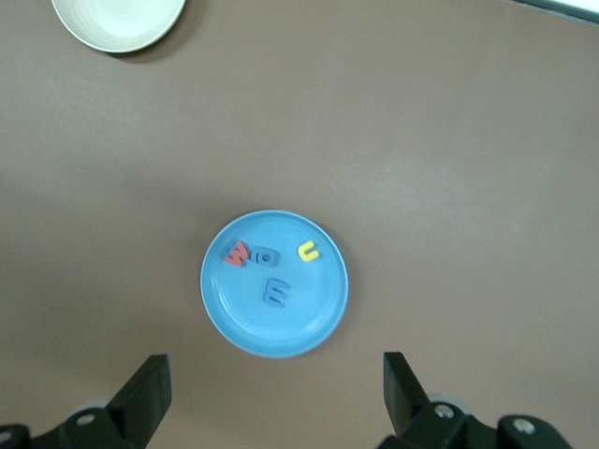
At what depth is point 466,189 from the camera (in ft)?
1.54

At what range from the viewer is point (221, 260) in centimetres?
49.9

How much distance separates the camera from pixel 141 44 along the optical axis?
48.8 centimetres

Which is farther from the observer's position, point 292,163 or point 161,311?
point 161,311

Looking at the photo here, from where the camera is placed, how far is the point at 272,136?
49.2 cm

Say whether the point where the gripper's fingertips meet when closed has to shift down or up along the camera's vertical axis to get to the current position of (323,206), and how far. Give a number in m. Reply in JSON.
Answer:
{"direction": "up", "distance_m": 0.086}

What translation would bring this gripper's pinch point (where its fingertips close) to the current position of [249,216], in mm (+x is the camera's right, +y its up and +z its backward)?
(-58, 72, -312)

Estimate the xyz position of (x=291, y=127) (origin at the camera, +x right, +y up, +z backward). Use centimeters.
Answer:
(-1.4, 13.3, -48.9)

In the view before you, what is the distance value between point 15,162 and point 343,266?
507 mm

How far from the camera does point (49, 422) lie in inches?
21.89

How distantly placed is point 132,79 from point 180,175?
5.97 inches

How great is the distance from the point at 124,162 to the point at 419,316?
1.525 ft

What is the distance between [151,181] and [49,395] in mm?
371

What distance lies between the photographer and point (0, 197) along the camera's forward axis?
1.771ft

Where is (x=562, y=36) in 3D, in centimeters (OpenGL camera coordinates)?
(32.5, 23.5, -44.7)

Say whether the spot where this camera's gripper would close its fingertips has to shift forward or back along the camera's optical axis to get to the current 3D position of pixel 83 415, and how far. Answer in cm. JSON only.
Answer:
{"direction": "back", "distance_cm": 6.1}

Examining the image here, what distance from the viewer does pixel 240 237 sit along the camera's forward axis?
0.50 metres

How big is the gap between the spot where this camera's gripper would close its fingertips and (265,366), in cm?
37.8

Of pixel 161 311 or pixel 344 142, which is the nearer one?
pixel 344 142

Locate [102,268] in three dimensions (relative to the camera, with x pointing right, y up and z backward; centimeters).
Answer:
(-29.3, -6.3, -52.9)

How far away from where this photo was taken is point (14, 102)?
0.53 meters

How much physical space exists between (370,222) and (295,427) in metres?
0.31

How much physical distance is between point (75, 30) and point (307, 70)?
0.32 meters

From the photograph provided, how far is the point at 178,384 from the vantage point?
529 mm
